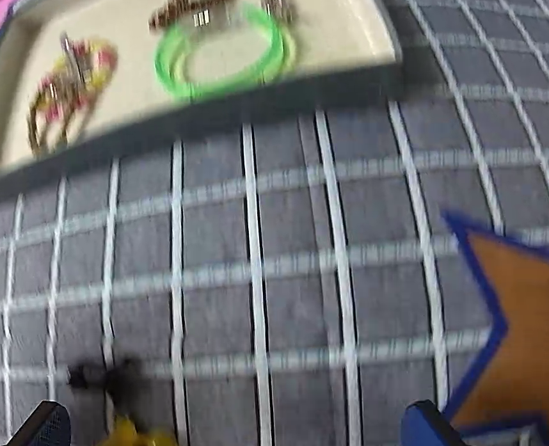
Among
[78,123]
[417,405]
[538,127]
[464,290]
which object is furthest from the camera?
[78,123]

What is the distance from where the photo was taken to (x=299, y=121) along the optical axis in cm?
20.3

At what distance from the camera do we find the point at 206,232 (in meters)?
0.189

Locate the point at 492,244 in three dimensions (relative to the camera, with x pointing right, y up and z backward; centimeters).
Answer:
(10.1, -0.6, -16.3)

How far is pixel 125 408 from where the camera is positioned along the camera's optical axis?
0.163 metres

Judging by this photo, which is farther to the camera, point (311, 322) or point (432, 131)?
point (432, 131)

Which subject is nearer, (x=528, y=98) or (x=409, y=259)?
(x=409, y=259)

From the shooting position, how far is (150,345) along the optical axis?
0.567ft

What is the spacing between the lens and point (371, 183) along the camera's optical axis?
183mm

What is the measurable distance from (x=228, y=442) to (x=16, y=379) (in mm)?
134

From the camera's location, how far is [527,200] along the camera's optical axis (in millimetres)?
167

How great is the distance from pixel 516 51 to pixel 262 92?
17.2cm

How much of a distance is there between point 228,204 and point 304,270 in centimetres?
5.0

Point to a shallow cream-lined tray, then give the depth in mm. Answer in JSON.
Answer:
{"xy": [180, 119], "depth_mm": 189}

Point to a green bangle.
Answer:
[222,52]

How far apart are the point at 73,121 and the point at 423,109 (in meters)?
0.215

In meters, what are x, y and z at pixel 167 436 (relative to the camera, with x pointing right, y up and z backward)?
(-0.047, -0.094, -0.151)

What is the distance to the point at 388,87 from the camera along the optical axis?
185 mm

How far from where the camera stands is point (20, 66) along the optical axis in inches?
11.19

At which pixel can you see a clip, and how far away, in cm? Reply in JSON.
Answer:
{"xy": [73, 80], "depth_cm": 23.9}
